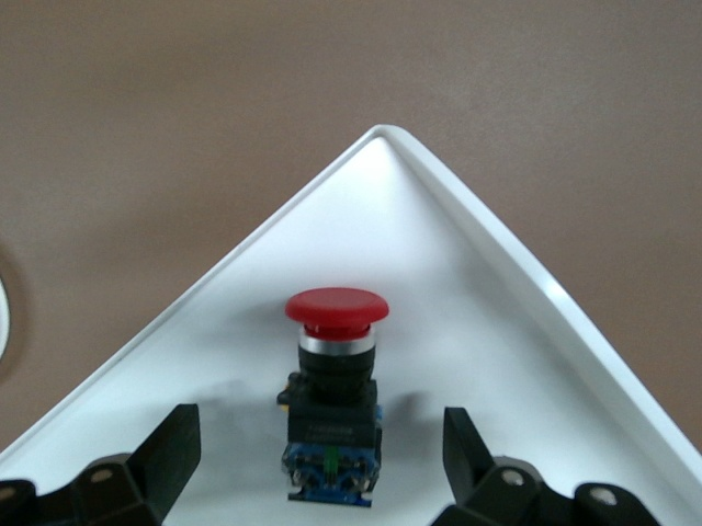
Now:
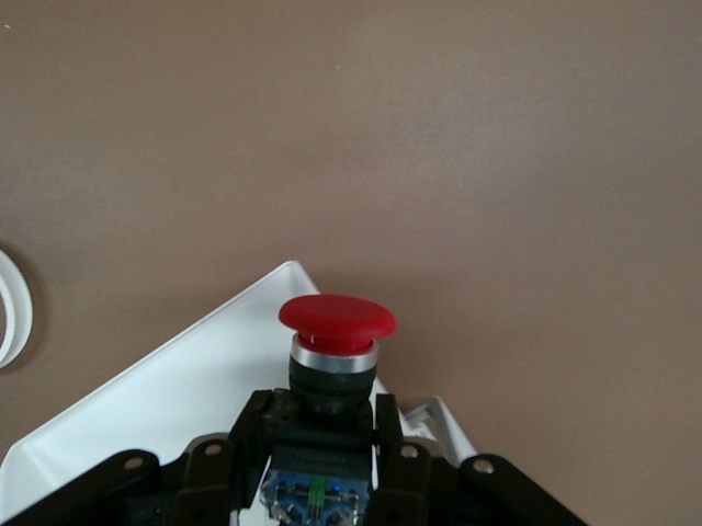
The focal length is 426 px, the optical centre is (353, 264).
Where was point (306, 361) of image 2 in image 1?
moved
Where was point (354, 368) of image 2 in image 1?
moved
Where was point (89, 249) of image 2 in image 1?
[74, 214]
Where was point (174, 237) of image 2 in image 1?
[185, 182]
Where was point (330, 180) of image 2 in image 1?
[387, 76]
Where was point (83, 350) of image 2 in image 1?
[82, 349]
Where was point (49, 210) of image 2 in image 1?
[18, 169]
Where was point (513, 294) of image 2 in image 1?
[655, 203]
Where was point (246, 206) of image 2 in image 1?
[276, 128]
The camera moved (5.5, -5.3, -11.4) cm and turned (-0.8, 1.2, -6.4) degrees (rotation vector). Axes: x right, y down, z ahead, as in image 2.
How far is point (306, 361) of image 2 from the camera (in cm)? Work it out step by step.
Same point in image 1: it moved, so can't triangulate
Estimated depth ≈ 13.5 cm
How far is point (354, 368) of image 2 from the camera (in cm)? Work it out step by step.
Same point in image 1: it moved, so can't triangulate
Estimated depth ≈ 13.5 cm
